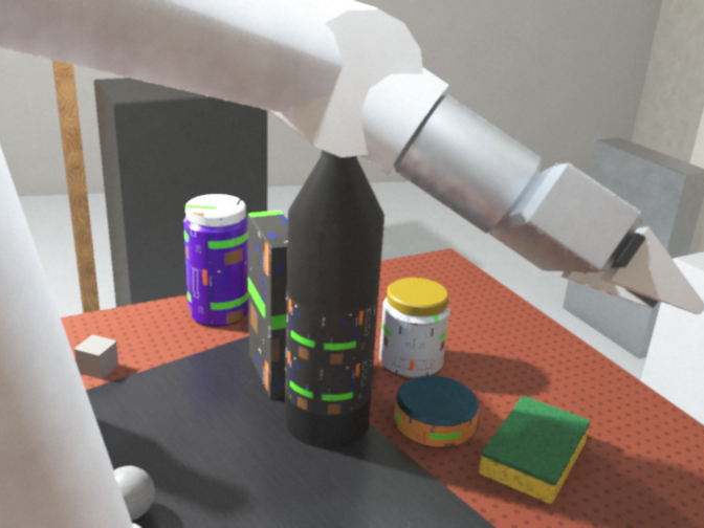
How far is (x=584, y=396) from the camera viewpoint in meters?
0.847

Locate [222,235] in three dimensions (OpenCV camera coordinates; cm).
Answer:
(-15.3, -3.4, 88.2)

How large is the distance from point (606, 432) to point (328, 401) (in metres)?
0.301

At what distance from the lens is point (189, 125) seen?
1.785 m

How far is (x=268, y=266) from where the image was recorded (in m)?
0.746

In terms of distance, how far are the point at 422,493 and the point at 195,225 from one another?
40.8cm

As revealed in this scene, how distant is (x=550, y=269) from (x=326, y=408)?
296mm

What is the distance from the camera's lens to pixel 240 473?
0.702 meters

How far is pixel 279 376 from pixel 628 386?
403 mm

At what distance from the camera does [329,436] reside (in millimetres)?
735

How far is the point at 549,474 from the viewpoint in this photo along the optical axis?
685mm

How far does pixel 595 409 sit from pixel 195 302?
0.485 meters

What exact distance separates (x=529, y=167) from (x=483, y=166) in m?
0.028

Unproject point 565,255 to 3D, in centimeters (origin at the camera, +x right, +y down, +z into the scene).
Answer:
(12.0, -0.5, 42.4)

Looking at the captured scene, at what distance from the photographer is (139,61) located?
316 mm

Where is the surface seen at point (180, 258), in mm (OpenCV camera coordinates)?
(-442, -15, 1920)

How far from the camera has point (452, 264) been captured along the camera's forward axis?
1.140 meters

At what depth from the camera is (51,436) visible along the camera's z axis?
11.43 inches
